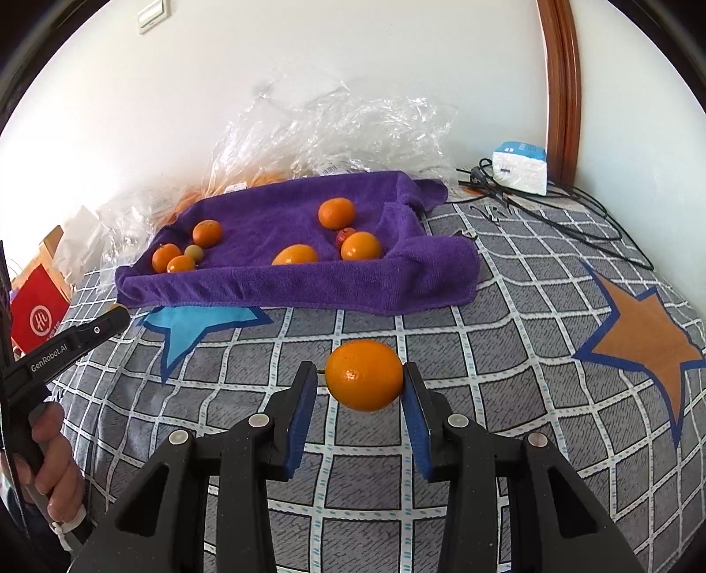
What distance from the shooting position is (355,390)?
0.335 feet

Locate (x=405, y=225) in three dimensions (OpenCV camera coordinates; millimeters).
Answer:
(40, -64, 224)

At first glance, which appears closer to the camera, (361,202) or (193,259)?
(193,259)

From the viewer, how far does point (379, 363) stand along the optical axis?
10.5 centimetres

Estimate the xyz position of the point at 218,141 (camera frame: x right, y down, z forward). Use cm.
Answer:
(-25.8, -29.4, 38.9)

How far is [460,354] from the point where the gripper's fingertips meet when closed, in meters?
0.072

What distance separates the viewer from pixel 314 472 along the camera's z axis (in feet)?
0.399

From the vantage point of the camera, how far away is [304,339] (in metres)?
0.190

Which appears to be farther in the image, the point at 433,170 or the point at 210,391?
the point at 433,170

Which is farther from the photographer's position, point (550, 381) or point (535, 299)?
point (535, 299)

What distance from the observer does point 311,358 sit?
176 mm

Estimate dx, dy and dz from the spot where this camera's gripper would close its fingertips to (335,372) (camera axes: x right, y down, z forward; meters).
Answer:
(-0.011, -0.007, -0.022)

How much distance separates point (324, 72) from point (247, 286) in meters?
0.418

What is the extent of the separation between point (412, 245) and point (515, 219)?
0.185 m

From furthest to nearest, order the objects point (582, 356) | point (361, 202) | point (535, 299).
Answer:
1. point (361, 202)
2. point (535, 299)
3. point (582, 356)

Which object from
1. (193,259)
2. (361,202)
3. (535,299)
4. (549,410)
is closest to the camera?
(549,410)

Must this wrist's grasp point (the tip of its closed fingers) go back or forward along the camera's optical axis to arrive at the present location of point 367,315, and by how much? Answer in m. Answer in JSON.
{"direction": "forward", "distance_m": 0.070}

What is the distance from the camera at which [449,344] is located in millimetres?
169

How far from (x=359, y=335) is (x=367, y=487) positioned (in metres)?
0.100

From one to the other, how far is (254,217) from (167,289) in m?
0.170

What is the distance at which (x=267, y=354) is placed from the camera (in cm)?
18.3

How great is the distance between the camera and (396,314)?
0.195m

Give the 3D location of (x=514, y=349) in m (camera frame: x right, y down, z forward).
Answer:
(0.100, 0.032, 0.152)

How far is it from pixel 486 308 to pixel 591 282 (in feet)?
0.401

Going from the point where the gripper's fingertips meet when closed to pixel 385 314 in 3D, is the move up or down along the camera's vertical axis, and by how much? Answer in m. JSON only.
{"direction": "up", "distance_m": 0.026}

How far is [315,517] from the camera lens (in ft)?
0.331

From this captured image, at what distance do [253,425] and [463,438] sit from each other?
63mm
